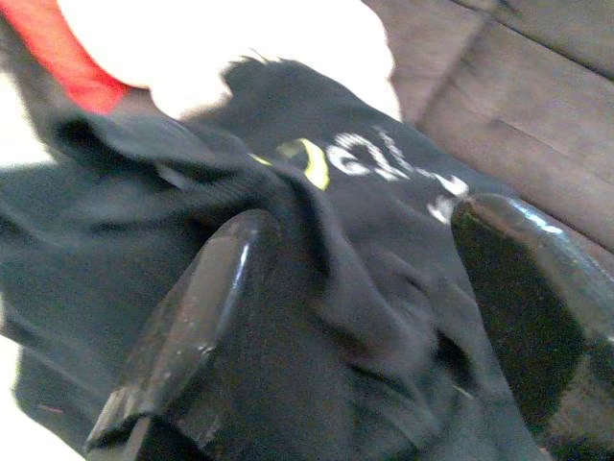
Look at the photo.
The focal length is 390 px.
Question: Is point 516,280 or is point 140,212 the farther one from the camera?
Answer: That would be point 140,212.

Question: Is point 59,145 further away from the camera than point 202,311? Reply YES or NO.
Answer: YES

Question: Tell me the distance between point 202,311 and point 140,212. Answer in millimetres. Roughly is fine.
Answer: About 45 mm.

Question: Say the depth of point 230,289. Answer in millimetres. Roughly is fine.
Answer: Roughly 67 mm.

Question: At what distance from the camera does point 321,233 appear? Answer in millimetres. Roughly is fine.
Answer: I'd say 113 mm.

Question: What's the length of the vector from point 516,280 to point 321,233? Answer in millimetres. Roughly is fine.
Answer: Approximately 54 mm.

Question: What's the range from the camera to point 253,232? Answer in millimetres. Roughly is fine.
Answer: Somewhere near 81 mm.

